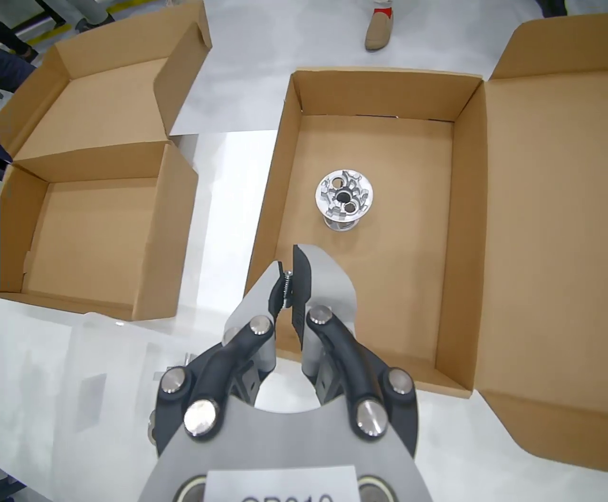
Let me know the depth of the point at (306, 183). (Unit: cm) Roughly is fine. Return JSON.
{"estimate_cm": 32}
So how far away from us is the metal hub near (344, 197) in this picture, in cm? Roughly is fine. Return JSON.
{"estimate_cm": 25}
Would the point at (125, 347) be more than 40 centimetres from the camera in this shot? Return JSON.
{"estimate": false}
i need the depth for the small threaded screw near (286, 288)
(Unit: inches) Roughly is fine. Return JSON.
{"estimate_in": 5}
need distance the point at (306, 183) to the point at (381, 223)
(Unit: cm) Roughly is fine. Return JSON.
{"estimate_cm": 11}
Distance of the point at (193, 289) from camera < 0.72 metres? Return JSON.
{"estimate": true}
